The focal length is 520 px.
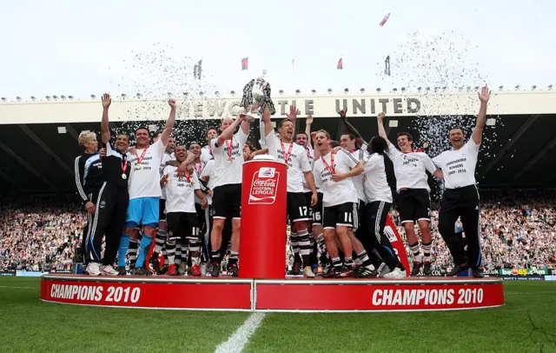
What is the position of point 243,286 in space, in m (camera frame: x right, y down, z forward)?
(-0.37, 1.17, 5.51)

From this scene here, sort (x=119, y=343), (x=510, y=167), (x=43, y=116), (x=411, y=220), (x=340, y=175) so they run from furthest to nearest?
(x=510, y=167)
(x=43, y=116)
(x=411, y=220)
(x=340, y=175)
(x=119, y=343)

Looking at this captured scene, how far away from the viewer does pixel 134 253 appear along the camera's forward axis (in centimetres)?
860

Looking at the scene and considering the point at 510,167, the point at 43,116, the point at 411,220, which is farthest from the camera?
the point at 510,167

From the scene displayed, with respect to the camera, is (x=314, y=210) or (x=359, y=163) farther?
(x=314, y=210)

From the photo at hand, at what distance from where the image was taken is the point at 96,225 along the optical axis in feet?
22.1

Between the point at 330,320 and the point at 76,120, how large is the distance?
23293 millimetres

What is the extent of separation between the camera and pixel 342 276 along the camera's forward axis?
671 centimetres

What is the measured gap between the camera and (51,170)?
33.0 metres

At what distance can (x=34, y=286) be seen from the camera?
40.8 ft

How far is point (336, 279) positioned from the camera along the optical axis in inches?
227

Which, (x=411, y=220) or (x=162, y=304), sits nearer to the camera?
(x=162, y=304)

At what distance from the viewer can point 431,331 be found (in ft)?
14.4

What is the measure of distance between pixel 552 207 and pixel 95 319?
1303 inches

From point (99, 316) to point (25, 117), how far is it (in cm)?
2364

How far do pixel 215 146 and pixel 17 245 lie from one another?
27.5 m

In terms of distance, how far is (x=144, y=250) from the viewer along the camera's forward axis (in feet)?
25.9

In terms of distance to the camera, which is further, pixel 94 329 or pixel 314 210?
pixel 314 210

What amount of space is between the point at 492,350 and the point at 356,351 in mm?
956

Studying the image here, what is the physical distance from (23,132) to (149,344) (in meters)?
27.0

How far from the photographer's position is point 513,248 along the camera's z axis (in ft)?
89.2

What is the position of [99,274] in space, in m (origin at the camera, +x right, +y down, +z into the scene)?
(-2.36, 1.29, 6.84)

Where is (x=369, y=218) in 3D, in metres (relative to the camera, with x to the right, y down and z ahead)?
(1.29, 0.59, 7.30)
